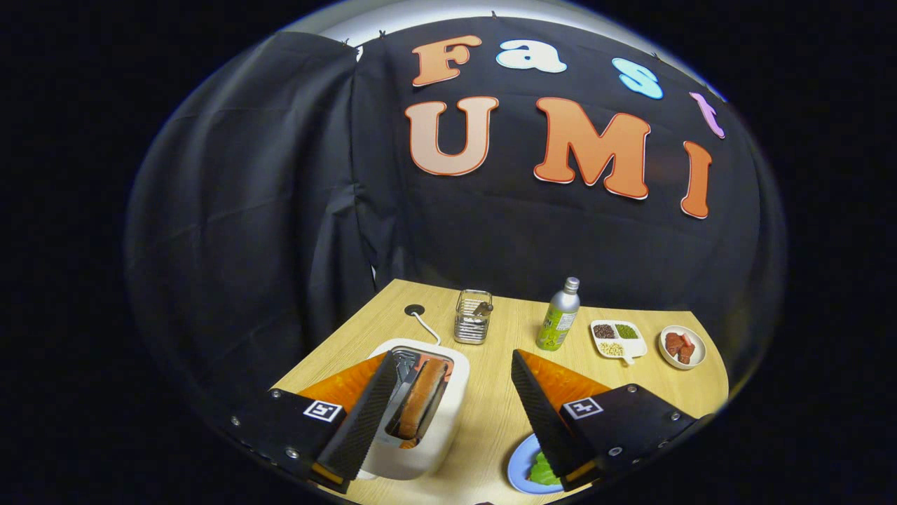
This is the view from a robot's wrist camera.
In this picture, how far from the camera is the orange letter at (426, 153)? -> 659 mm
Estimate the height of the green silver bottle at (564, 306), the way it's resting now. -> 185 mm
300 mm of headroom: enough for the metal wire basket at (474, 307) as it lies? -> Yes
